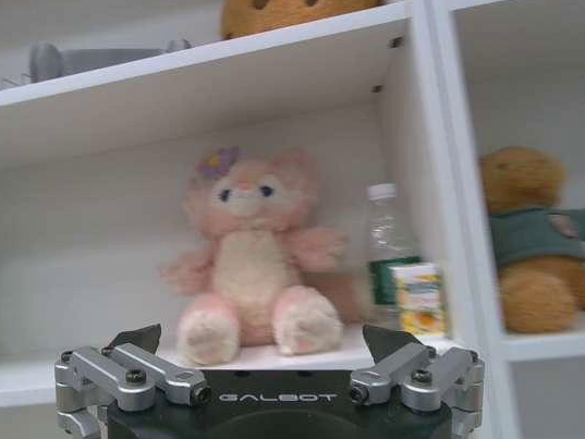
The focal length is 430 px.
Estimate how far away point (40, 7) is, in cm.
74.5
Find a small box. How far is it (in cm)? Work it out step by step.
Position in the image: (417, 281)
Opposite edges: (415, 264), (424, 334)
Span in the image = sqrt((424 - 415)^2 + (334 - 264)^2) = 71 px
Real span: about 7.4 cm
Distance = focal length * real span / span in the image = 430 * 7.4 / 71 = 44.8 cm
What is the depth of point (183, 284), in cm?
56.5
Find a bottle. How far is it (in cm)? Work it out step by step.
Position in the image: (391, 240)
Opposite edges: (368, 255), (418, 255)
Span in the image = 418 - 368 = 50 px
Real span: about 5.8 cm
Distance = focal length * real span / span in the image = 430 * 5.8 / 50 = 49.9 cm
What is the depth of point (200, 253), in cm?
57.8
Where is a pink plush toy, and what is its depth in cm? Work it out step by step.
Position in the image: (253, 300)
Opposite edges: (244, 160), (265, 343)
Span in the image = sqrt((265 - 244)^2 + (343 - 160)^2) = 184 px
Real span: about 24.2 cm
Distance = focal length * real span / span in the image = 430 * 24.2 / 184 = 56.6 cm
